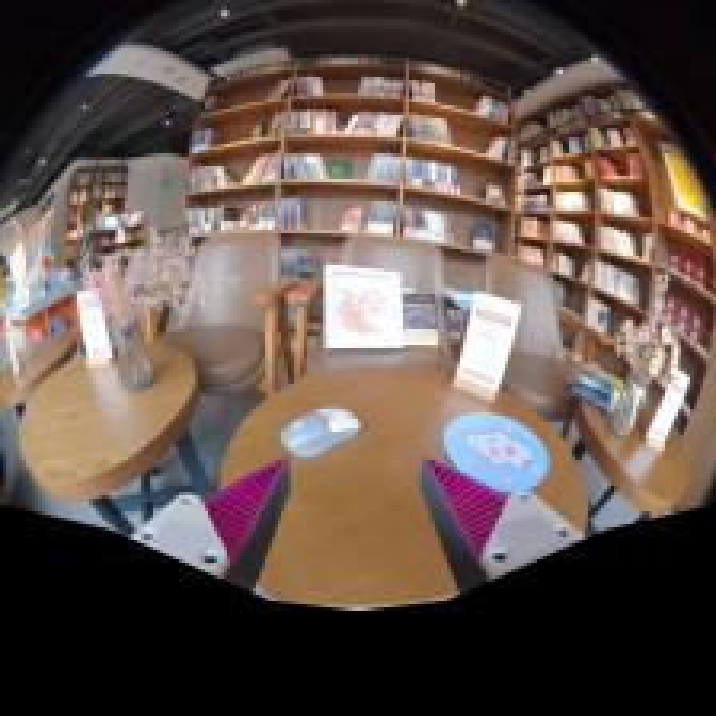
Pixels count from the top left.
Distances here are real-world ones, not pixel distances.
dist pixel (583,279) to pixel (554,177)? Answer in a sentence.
A string stretched from pixel (583,279) to pixel (554,177) would measure 130.0 cm.

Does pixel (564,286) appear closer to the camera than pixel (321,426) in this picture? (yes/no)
no

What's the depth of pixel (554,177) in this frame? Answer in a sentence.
The range from the camera to pixel (554,177) is 200.9 cm.

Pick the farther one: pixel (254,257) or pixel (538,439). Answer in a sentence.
Of pixel (254,257) and pixel (538,439), the one farther from the camera is pixel (254,257).

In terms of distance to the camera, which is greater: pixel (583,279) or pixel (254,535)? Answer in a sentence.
Between pixel (583,279) and pixel (254,535), the one lying at greater depth is pixel (583,279).

